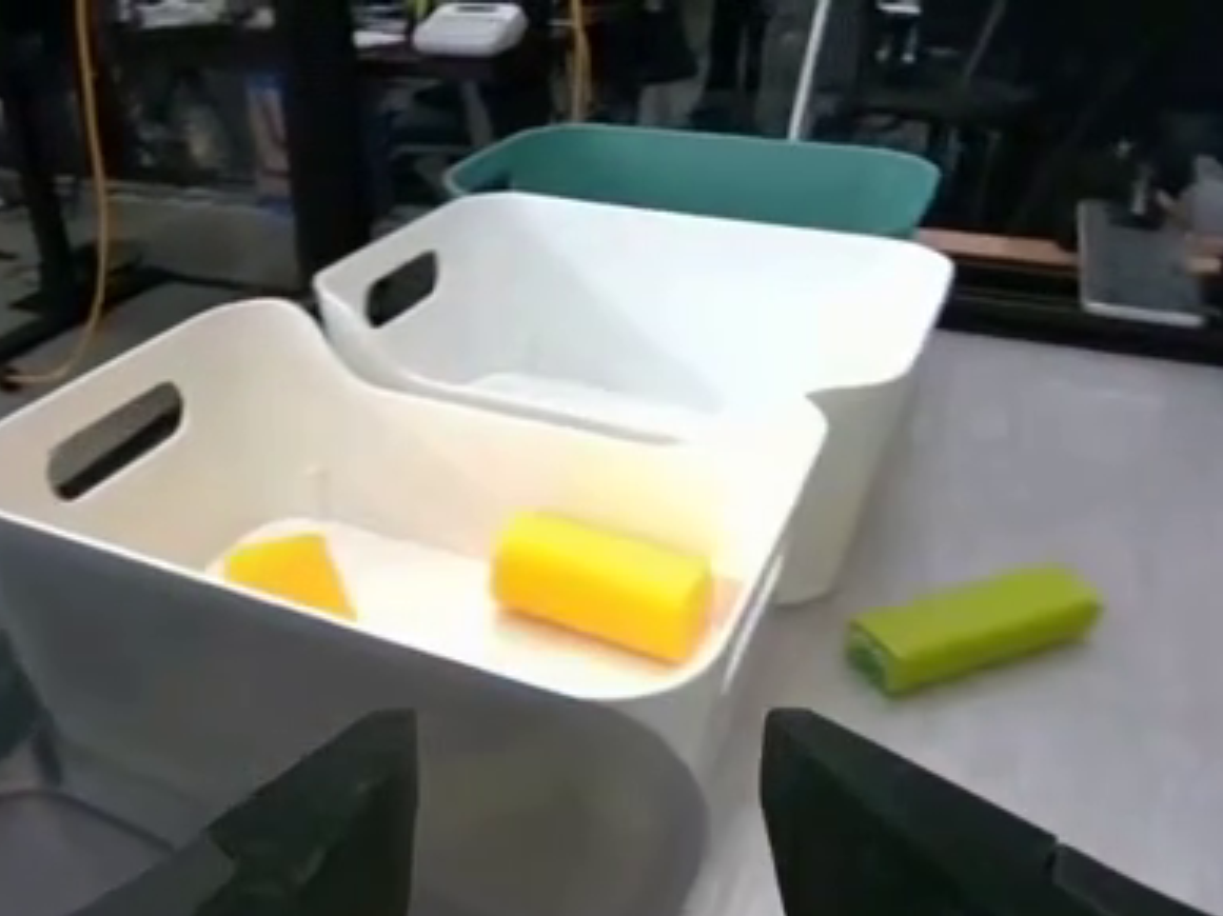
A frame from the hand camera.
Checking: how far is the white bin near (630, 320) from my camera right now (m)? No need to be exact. Approximately 0.42 m.
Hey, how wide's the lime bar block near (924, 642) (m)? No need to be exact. It measures about 0.03 m.
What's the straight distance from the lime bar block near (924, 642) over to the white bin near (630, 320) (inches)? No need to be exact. Looks like 7 in.
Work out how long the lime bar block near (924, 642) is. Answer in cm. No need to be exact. close to 8 cm
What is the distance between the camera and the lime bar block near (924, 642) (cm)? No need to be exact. It's 29 cm away.
